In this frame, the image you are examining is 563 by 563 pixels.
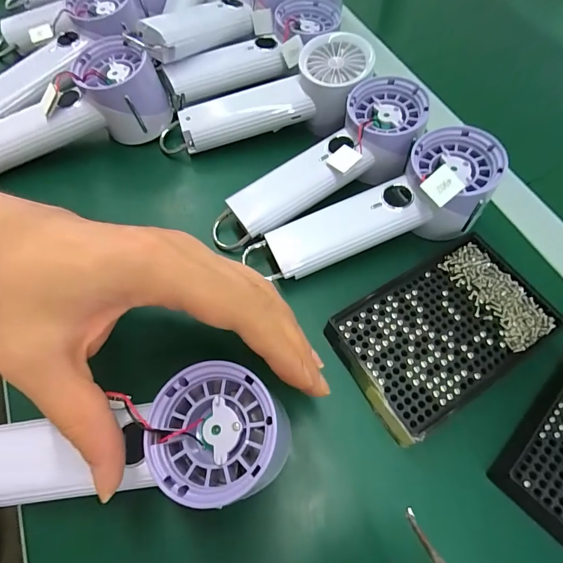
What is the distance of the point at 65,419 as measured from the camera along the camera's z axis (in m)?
0.148

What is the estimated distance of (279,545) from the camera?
0.230 m

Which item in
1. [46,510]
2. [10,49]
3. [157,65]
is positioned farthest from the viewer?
[10,49]

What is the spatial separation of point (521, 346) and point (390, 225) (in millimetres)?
116

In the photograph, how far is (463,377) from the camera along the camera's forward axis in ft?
0.759

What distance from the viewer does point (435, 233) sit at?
285 millimetres

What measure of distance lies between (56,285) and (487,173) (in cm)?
27.3

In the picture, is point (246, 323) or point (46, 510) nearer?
point (246, 323)

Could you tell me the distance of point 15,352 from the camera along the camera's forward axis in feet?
0.483

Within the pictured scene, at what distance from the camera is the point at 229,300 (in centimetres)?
15.6

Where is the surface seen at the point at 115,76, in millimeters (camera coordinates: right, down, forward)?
(-139, -172, 307)

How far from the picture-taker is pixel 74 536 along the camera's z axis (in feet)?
0.695

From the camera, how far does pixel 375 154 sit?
0.287 meters

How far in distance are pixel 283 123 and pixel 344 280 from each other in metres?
0.162

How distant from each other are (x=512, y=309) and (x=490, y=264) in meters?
0.036

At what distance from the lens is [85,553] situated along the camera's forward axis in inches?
8.32

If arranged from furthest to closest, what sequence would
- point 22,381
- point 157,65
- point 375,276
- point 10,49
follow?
point 10,49
point 157,65
point 375,276
point 22,381

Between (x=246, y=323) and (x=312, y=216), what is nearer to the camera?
(x=246, y=323)

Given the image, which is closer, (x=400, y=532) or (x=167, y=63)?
(x=400, y=532)

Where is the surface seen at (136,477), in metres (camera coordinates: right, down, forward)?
(-0.072, 0.097, 0.182)

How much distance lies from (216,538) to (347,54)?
1.234 feet

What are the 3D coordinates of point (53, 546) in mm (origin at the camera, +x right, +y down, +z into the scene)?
(-129, 150, 207)
